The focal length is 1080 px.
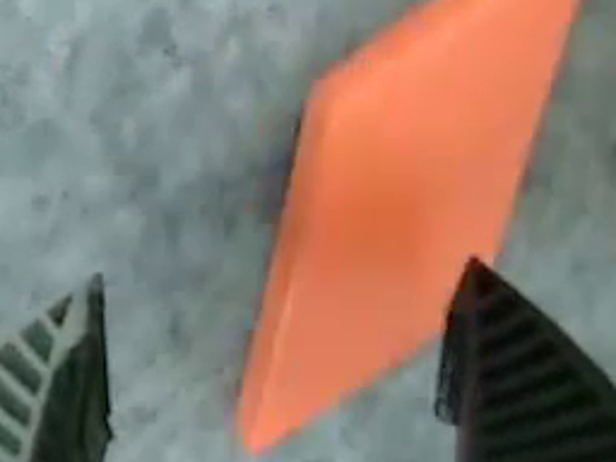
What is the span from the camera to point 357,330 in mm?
139

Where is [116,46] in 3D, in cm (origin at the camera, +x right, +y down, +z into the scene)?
(-2.2, -2.1, 12.4)

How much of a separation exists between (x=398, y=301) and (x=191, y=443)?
36 millimetres

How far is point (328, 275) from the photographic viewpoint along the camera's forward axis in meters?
0.133

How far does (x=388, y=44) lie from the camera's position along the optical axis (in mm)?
124

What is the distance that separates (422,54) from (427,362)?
0.156 feet

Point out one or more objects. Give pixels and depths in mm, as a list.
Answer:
- orange parallelogram (417, 176): 129 mm

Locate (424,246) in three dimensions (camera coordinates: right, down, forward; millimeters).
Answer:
(14, 2, 135)

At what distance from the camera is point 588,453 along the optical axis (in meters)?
0.097

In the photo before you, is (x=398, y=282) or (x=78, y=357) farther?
(x=398, y=282)

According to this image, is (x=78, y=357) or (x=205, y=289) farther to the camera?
(x=205, y=289)

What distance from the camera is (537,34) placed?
12.5 centimetres

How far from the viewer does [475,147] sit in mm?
130

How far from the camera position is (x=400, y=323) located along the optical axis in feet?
0.463

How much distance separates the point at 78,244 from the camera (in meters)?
0.134

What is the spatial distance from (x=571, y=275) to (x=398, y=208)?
31 millimetres

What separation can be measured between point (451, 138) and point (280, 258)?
0.083 feet
